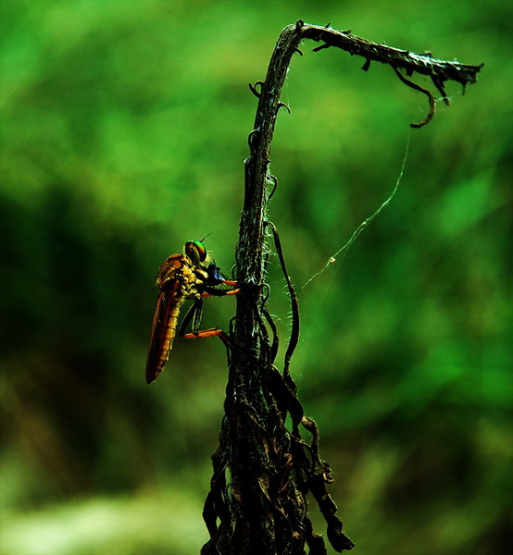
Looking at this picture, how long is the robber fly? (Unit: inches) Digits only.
0.9
